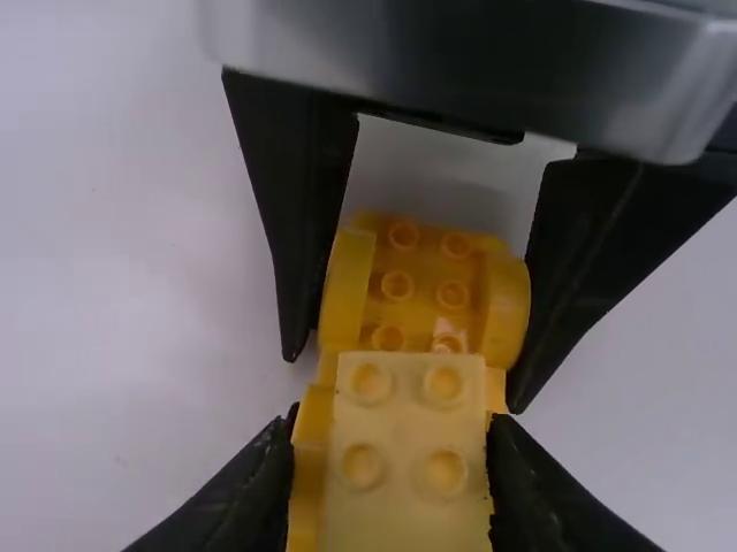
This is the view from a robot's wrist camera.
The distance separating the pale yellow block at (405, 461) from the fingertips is 0.8cm.
